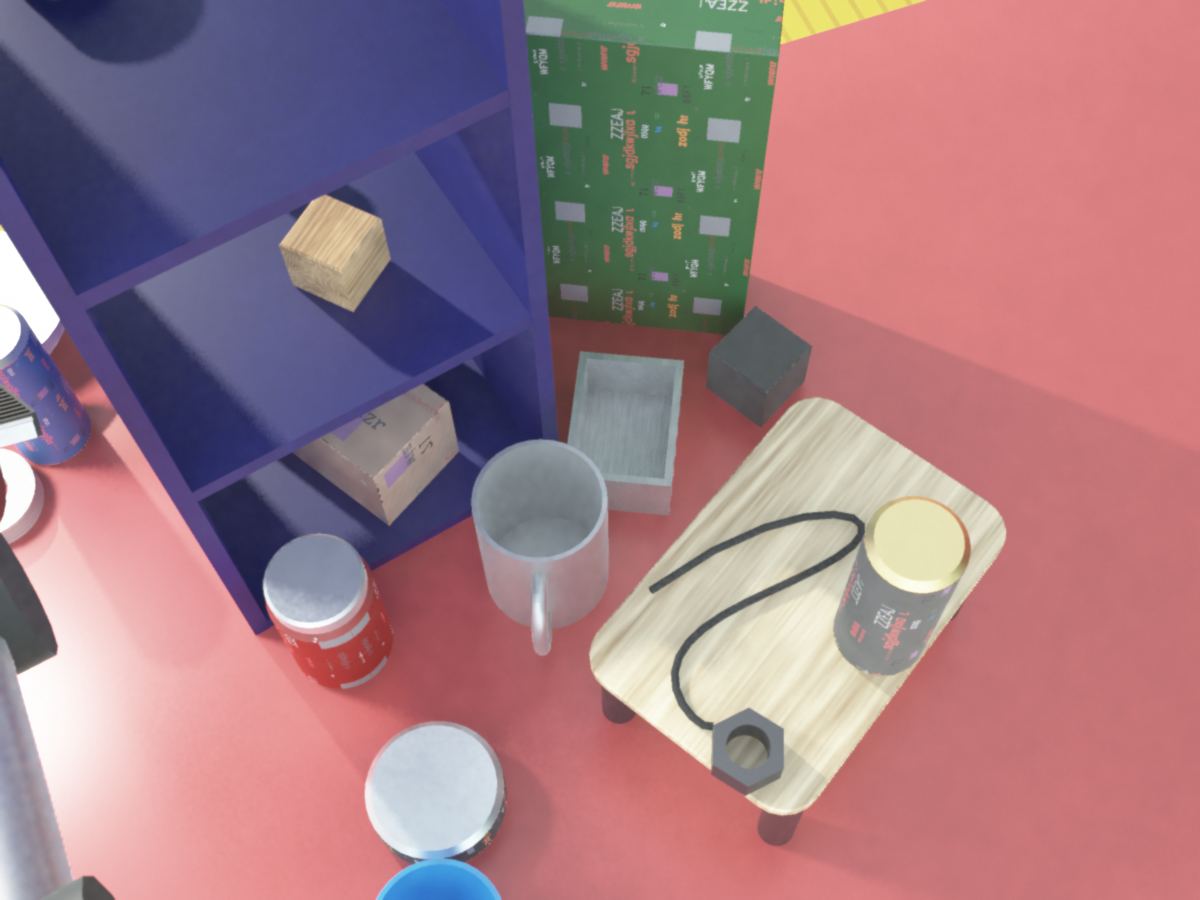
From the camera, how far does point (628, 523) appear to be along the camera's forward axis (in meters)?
1.017

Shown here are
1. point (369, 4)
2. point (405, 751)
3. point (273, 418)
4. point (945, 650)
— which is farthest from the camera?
point (945, 650)

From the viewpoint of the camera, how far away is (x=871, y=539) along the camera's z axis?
740mm

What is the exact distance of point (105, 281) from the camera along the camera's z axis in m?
0.637

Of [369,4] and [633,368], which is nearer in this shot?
[369,4]

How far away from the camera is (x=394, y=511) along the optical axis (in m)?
0.999

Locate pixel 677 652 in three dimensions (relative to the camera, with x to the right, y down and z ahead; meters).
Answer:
(0.045, 0.116, 0.850)

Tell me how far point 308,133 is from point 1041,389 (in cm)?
60.3

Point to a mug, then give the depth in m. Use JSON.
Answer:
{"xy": [538, 522], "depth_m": 1.014}

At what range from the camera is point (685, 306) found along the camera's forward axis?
1.060 meters

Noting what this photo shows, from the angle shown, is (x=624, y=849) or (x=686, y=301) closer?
(x=624, y=849)

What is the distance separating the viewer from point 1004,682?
37.84 inches

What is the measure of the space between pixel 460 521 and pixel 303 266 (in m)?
0.247

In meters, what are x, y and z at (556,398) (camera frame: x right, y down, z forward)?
(-0.031, -0.037, 1.064)

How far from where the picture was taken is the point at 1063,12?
1.229 meters

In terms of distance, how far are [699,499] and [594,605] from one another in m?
0.108

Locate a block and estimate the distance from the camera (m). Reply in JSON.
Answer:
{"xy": [758, 366], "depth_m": 1.015}

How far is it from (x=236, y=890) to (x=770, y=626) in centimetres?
36.6

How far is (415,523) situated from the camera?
1.007 meters
